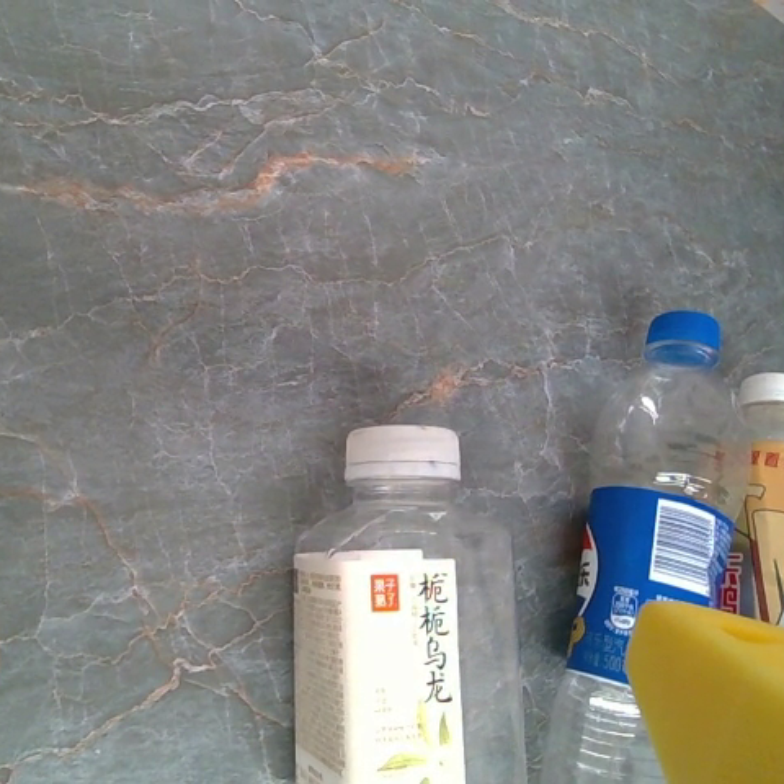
Is this statement true or false: the white-capped bottle @ (409, 698) is not to the left of the blue-capped bottle @ (670, 441)?
Options: true | false
false

If a wiper moved rightward across the whole photo, which would it pass later, the white-capped bottle @ (409, 698) or the blue-capped bottle @ (670, 441)?
Options: the blue-capped bottle | the white-capped bottle
the blue-capped bottle

